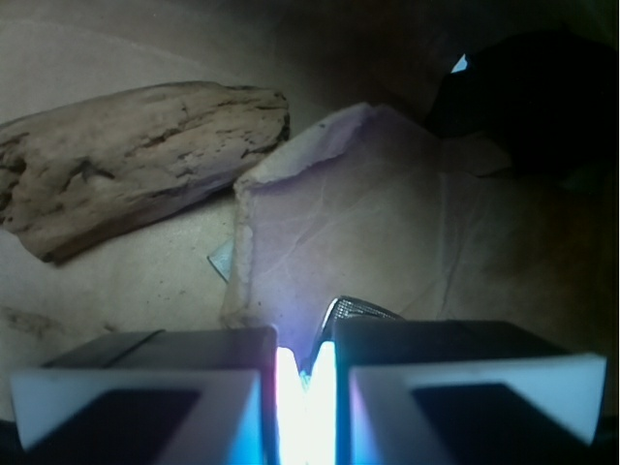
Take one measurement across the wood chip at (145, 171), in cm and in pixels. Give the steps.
Actual size ~ 2.5 cm
Opposite edges: (124, 91), (158, 220)
Apparent size = sqrt((158 - 124)**2 + (220 - 91)**2) = 133 px
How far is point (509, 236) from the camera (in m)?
0.076
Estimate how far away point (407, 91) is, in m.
0.085
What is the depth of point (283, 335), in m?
0.071
